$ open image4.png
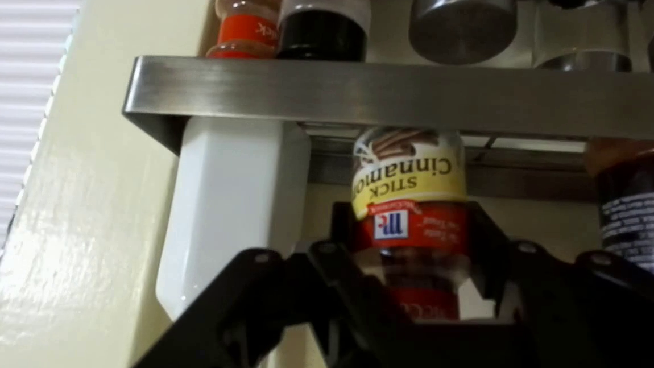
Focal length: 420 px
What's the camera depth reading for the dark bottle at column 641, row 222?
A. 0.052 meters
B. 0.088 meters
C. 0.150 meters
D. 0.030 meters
C. 0.150 meters
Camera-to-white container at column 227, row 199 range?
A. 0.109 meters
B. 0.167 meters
B. 0.167 meters
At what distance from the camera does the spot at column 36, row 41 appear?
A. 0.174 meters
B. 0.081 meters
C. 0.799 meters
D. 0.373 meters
D. 0.373 meters
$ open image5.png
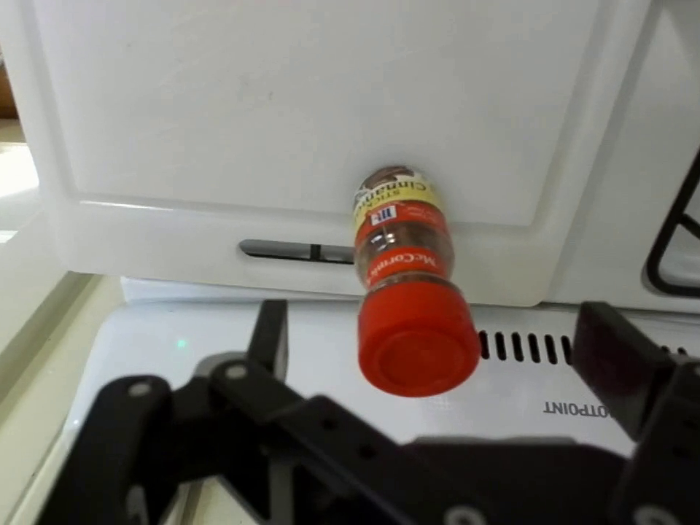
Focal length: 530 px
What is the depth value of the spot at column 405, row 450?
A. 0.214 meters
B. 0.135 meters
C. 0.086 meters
C. 0.086 meters
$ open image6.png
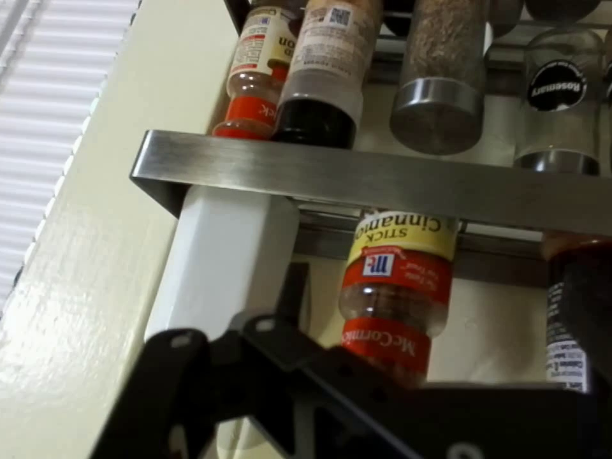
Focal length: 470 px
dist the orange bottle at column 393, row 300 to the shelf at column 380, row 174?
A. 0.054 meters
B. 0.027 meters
A. 0.054 meters
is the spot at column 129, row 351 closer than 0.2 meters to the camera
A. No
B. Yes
A. No
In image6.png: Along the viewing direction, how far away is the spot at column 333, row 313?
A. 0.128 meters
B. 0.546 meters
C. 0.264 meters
C. 0.264 meters
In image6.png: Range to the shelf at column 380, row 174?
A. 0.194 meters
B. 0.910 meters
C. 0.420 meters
A. 0.194 meters
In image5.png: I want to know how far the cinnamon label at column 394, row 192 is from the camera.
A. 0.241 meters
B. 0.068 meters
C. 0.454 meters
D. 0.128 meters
A. 0.241 meters
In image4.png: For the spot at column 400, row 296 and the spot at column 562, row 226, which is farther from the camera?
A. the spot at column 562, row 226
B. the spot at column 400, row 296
A. the spot at column 562, row 226
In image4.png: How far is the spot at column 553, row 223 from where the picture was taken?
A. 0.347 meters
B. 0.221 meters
B. 0.221 meters
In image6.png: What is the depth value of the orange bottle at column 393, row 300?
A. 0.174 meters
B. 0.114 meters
A. 0.174 meters
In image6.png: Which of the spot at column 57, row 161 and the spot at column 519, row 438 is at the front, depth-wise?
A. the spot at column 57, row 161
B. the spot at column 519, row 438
B. the spot at column 519, row 438
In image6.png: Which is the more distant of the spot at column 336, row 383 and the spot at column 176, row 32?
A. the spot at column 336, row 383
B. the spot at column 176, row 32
B. the spot at column 176, row 32
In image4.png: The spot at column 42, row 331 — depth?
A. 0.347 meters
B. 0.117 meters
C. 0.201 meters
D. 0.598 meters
C. 0.201 meters
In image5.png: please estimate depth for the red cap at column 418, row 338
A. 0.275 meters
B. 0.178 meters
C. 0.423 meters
B. 0.178 meters
